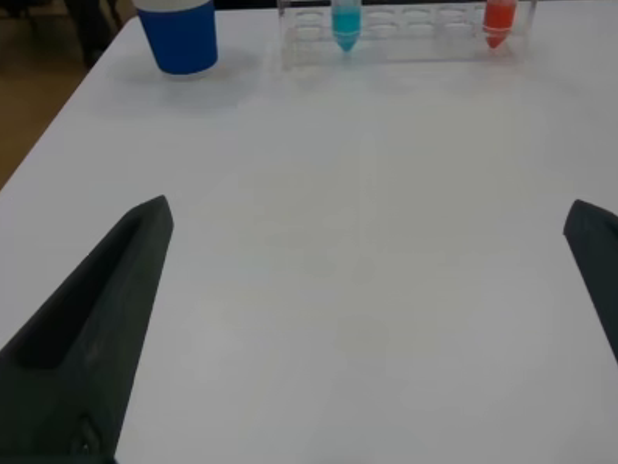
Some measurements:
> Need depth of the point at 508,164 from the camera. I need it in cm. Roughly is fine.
37 centimeters.
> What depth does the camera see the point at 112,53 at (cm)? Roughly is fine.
54 centimeters.
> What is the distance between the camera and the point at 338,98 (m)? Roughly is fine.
0.45 meters.
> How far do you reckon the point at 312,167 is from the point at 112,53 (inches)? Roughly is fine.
12 inches.
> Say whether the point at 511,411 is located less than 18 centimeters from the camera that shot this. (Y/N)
N.
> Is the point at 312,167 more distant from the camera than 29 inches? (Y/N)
N.
